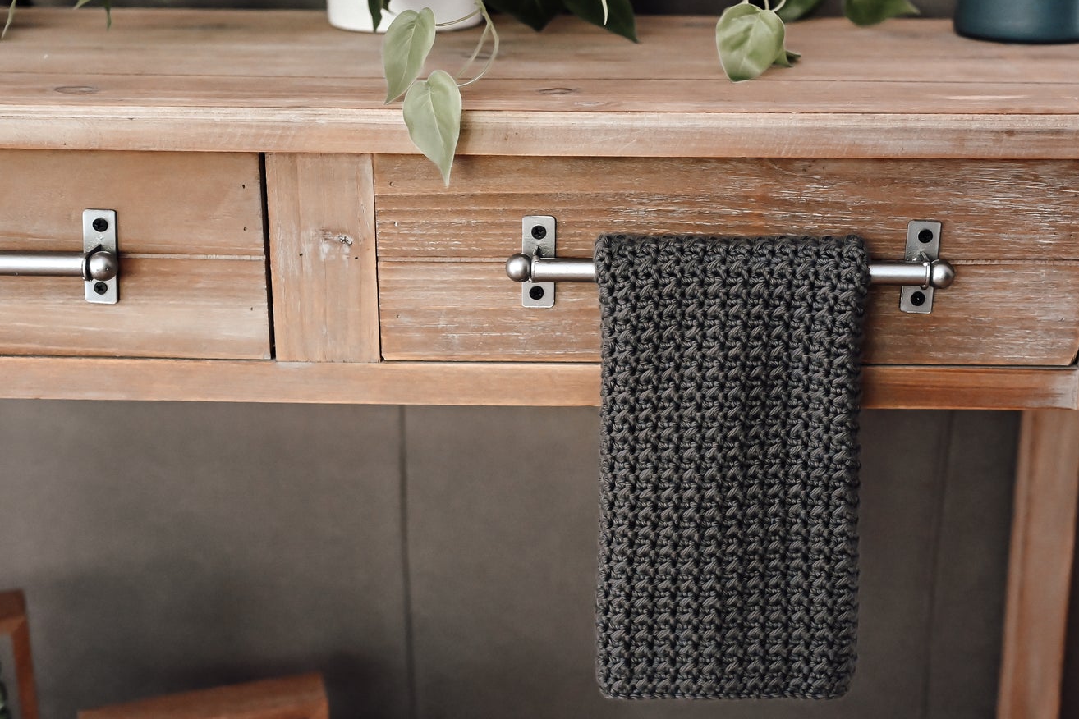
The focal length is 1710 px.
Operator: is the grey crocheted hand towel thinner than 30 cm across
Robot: yep
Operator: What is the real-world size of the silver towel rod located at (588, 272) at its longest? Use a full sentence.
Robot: Physically, the silver towel rod located at (588, 272) is about 24.2 cm in length.
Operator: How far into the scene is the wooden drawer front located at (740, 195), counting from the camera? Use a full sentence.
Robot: From the look of it, the wooden drawer front located at (740, 195) is 92.2 cm from the camera.
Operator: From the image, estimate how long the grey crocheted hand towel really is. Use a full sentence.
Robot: In the real world, the longest dimension of the grey crocheted hand towel is about 25.2 cm.
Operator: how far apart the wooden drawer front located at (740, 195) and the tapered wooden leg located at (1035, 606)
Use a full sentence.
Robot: From the wooden drawer front located at (740, 195) to the tapered wooden leg located at (1035, 606) it is 55.7 cm.
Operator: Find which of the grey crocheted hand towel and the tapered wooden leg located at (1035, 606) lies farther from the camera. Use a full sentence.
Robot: Depth comparison of the grey crocheted hand towel and the tapered wooden leg located at (1035, 606): the farther is the tapered wooden leg.
